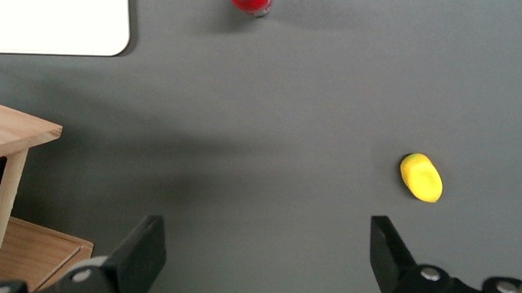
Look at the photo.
Query: If the arm picks up the oak woodwork and sets it down on the lemon, is its sideways motion in the image rightward?
Result: yes
Query: If the wrist camera were aimed at the lemon, which way should it pan to aim at the oak woodwork, left or right?
Result: left
Query: If a point cloud filter discards everything beyond a cutoff distance, which of the oak woodwork or the lemon could survive while the other is cut?
Result: the oak woodwork
Query: If a horizontal line sweeps up the photo from its bottom edge, which would it touch first, the oak woodwork or the lemon?
Result: the lemon
